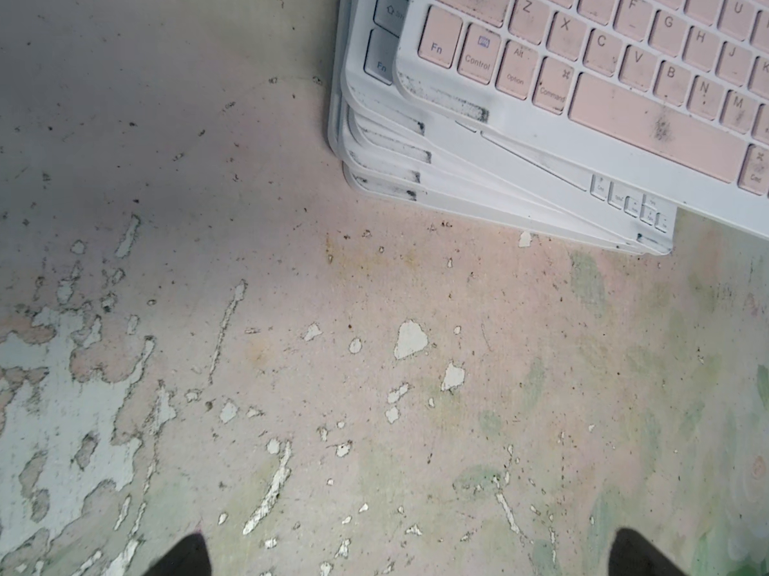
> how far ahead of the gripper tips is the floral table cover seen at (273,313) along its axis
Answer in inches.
4.1
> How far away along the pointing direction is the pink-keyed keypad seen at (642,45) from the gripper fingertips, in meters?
0.137
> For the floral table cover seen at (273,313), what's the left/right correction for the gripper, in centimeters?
left 6.2
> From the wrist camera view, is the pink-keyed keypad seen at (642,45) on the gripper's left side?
no
